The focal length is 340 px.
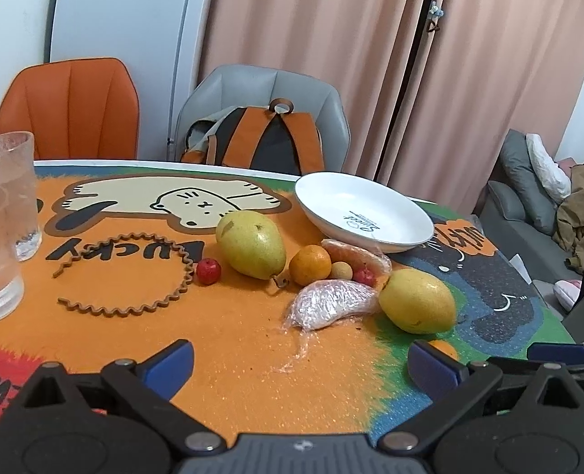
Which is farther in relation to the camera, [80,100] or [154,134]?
[154,134]

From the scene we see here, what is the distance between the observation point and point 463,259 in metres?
0.47

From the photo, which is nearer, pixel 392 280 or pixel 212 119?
pixel 392 280

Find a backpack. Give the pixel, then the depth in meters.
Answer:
(260, 136), 0.799 meters

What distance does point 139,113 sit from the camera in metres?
0.90

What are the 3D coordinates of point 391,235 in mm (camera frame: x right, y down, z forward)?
(140, -3, 463)

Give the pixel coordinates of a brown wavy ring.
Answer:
[134, 274]

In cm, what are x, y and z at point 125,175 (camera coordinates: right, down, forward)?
(-26.0, -9.9, 47.5)

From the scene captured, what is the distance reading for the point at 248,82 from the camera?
881 mm

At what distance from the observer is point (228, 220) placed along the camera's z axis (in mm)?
320

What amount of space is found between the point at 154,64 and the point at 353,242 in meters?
0.94

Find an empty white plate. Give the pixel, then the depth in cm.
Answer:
(364, 213), 50.8 cm

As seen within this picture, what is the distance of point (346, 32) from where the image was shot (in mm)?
1347

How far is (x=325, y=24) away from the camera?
131.5 centimetres

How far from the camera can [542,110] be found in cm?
170.4

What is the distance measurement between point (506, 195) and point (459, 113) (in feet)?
2.03

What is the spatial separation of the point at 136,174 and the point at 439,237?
19.71 inches

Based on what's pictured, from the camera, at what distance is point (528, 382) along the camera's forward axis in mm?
71

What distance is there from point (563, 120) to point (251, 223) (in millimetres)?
2667
